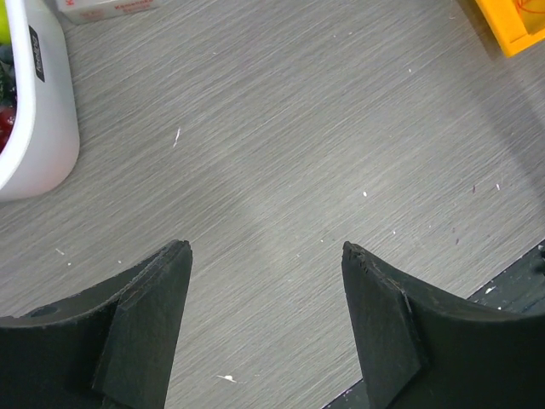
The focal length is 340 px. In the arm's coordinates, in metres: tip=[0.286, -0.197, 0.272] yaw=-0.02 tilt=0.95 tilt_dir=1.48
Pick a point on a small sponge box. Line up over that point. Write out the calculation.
Small sponge box: at (82, 12)
Where the gripper would land: (247, 235)
Gap right in the image ≈ -0.186 m
Gap up in the image ≈ 0.247 m
Image right, in the arm's axes = (cos(yaw), sin(yaw)) = (cos(-0.02), sin(-0.02)) = (1.000, -0.020)
Image up, in the arm's axes = (-sin(yaw), cos(yaw)) = (0.020, 1.000)
Move = gap right × image right + gap up × image up = -0.186 × (1.000, -0.020) + 0.247 × (0.020, 1.000) = (-0.181, 0.251) m
Target = tip + move = (0.286, -0.197) + (-0.181, 0.251) = (0.105, 0.054) m
Distance to move = √((-0.181)² + 0.251²) = 0.309 m
Lined up already (within 0.02 m)? 0.309 ≥ 0.02, so no
